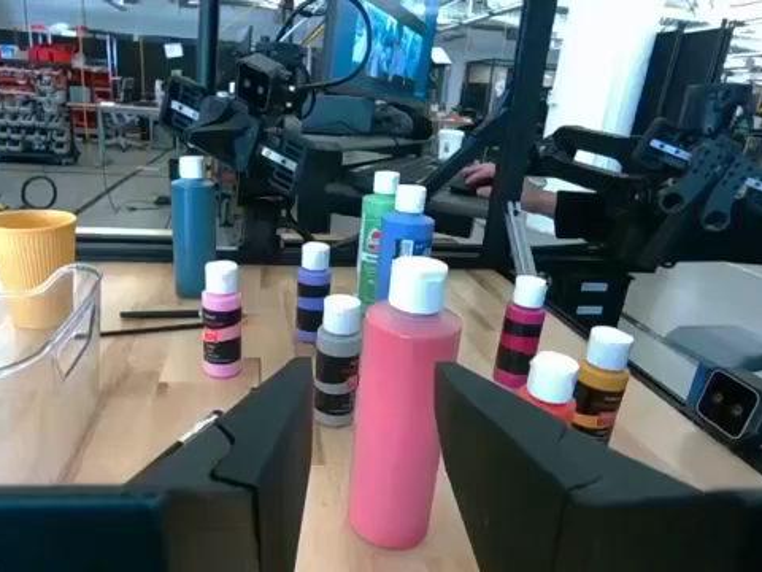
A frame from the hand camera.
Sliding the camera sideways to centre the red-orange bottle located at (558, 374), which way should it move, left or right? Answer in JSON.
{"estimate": "right"}
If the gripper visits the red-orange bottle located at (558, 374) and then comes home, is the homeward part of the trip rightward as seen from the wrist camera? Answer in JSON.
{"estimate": "no"}
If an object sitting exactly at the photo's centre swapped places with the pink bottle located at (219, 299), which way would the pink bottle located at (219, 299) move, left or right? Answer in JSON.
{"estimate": "right"}
